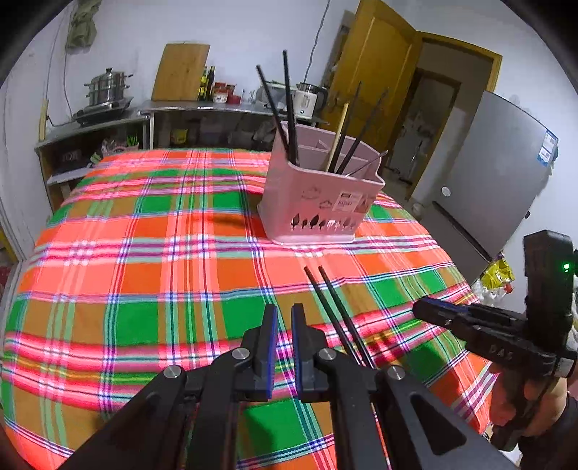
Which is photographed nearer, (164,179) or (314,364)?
(314,364)

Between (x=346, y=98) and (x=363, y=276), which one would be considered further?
(x=346, y=98)

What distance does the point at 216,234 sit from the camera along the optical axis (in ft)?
0.89

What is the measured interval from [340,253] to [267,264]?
0.369 feet

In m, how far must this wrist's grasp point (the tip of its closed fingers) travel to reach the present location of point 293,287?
0.12

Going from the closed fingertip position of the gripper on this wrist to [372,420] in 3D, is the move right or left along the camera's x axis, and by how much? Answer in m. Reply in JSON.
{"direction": "right", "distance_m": 0.025}

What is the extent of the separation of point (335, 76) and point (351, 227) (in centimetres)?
148.3

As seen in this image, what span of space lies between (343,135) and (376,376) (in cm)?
27.5

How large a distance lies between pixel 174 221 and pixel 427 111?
4.14m

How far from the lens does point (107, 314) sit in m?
0.16

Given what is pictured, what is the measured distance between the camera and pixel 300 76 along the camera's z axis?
53.86 inches

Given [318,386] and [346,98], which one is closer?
[318,386]

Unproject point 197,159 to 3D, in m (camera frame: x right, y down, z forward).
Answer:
(-0.207, -0.218, 0.456)

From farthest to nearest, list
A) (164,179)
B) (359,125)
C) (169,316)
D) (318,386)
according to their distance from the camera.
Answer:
1. (359,125)
2. (164,179)
3. (169,316)
4. (318,386)

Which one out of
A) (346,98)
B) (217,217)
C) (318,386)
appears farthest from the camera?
(346,98)

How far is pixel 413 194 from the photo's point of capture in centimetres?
275.2

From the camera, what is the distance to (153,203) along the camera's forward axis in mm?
283

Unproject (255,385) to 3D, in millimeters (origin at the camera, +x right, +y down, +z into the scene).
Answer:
(-11, 47, 69)

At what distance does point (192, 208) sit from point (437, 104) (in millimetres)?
3869

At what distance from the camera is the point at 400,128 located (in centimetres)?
279.2

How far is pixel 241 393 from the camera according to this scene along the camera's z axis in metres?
0.07

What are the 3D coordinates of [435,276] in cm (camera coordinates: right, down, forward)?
(26.4, 4.1, 33.0)

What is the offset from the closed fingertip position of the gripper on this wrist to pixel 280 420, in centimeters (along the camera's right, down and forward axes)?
(-0.5, 10.0, 1.1)

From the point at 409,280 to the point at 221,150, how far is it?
521 mm

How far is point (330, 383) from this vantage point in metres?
0.07

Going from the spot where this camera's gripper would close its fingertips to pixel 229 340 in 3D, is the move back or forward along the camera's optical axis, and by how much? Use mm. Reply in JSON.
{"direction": "forward", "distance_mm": 53}

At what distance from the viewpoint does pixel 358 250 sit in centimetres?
32.9
